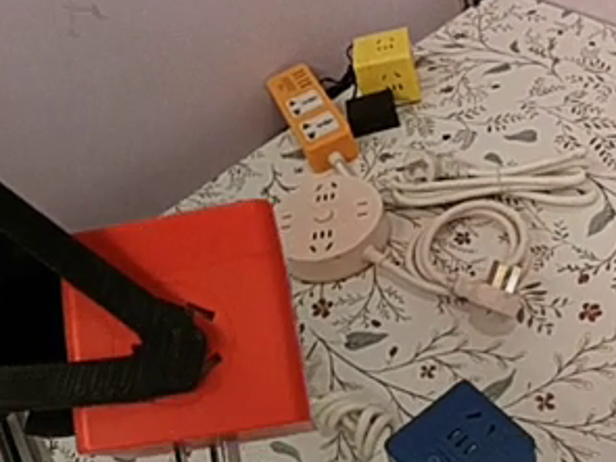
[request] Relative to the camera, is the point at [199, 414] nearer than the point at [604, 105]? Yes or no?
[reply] yes
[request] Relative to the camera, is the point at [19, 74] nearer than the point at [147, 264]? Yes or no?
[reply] no
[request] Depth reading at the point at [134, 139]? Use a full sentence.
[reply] The point at [134, 139] has a depth from the camera of 28.5 in.
